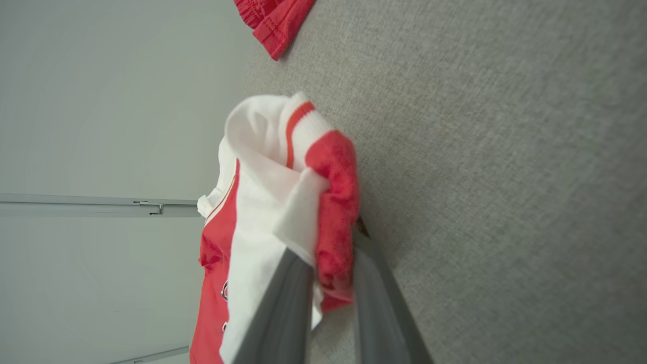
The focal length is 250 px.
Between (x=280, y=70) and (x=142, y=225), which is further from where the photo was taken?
(x=142, y=225)

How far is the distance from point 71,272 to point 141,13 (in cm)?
74.9

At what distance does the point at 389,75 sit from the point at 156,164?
0.717 metres

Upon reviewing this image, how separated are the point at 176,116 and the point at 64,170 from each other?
0.940ft

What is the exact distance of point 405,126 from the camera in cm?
10.9

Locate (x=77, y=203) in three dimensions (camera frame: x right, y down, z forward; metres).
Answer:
(-0.629, 0.060, 0.616)

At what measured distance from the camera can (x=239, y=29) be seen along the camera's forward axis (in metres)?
0.553

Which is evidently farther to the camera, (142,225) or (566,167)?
(142,225)

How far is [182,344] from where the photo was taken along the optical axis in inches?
42.84

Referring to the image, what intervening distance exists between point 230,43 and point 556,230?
65.2cm

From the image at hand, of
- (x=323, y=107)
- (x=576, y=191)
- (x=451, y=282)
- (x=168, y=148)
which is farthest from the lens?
(x=168, y=148)

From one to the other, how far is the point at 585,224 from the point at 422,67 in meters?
0.077

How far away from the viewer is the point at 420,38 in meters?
0.104

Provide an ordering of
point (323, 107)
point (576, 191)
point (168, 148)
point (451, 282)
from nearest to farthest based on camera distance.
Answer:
point (576, 191) → point (451, 282) → point (323, 107) → point (168, 148)

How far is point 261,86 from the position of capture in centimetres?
22.8

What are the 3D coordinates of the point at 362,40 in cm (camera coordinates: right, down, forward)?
(2.1, -7.2, 12.8)

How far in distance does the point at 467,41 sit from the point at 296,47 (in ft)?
0.406

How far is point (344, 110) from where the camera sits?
0.136 meters

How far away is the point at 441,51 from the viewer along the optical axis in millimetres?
98

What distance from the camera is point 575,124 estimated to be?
69 mm

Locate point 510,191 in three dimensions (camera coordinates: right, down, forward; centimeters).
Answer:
(6.2, 0.4, 8.1)

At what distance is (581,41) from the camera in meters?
0.066
